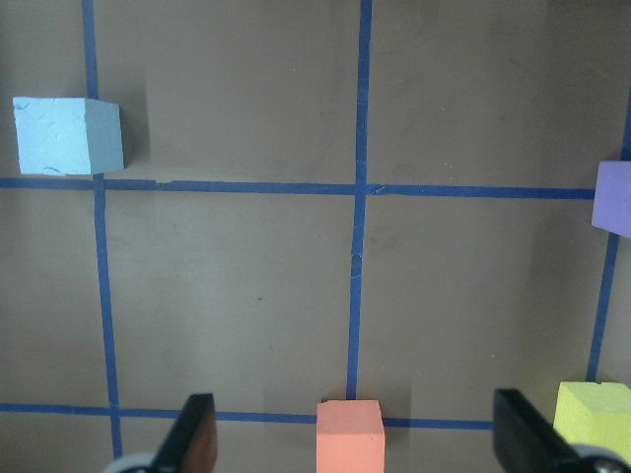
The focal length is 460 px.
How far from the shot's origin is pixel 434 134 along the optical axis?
40.9 centimetres

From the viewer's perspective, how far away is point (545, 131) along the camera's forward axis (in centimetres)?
40.5

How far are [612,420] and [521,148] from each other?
248mm

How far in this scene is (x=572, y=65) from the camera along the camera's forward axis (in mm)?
394

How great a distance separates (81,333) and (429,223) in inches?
13.97

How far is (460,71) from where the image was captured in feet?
1.31

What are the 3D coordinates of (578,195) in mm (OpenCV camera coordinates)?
(237, -39, 414)

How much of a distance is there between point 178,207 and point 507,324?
1.086 feet

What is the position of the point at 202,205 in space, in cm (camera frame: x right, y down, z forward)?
(-10.7, -3.0, 42.7)

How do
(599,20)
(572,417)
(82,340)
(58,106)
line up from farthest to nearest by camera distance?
(82,340)
(572,417)
(599,20)
(58,106)

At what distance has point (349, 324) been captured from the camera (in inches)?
17.47

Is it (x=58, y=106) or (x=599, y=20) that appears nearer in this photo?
(x=58, y=106)

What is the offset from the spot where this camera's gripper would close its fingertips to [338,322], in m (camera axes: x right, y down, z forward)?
(0.009, 0.024, 0.283)

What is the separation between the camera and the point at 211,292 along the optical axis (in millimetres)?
441

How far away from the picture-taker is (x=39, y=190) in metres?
0.43

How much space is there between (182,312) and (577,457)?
0.39 metres

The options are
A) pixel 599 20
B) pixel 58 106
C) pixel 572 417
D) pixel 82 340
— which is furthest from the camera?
pixel 82 340

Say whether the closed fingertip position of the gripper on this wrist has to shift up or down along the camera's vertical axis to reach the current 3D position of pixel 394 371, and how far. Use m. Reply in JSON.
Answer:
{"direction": "down", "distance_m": 0.074}

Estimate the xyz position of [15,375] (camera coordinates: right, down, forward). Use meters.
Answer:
(-0.305, 0.140, 0.461)

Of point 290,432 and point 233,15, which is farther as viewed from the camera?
point 290,432

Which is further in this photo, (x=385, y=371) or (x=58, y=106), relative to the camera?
(x=385, y=371)

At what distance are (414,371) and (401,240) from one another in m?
0.13

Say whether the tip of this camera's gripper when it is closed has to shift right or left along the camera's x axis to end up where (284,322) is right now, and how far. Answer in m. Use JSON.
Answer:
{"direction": "left", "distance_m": 0.044}

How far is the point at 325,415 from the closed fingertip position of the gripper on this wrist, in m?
0.29

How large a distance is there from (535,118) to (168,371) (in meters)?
0.42

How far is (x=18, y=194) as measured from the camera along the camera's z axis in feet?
1.42

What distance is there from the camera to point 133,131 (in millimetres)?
418
